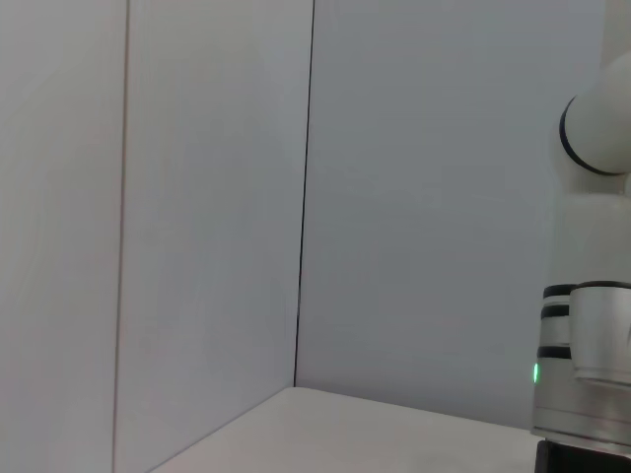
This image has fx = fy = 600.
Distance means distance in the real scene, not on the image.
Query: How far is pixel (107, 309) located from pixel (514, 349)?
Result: Somewhere around 520 mm.
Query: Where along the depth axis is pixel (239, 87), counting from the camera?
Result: It's 698 mm away.
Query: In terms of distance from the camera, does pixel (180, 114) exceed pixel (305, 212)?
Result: Nope.
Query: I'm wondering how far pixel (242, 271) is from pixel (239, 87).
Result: Looks like 219 mm.
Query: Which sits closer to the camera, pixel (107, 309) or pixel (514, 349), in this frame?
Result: Pixel (107, 309).
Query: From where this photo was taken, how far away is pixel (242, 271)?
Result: Looks like 733 mm.
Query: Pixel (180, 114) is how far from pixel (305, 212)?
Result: 302 mm
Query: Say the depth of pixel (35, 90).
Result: Roughly 445 mm.
